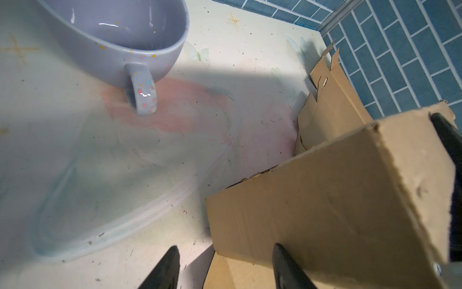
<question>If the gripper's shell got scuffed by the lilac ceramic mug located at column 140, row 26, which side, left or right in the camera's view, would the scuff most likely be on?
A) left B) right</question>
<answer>A</answer>
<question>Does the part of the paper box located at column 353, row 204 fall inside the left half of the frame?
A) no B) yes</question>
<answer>A</answer>
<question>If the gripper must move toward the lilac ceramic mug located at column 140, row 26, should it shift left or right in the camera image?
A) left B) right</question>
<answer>A</answer>
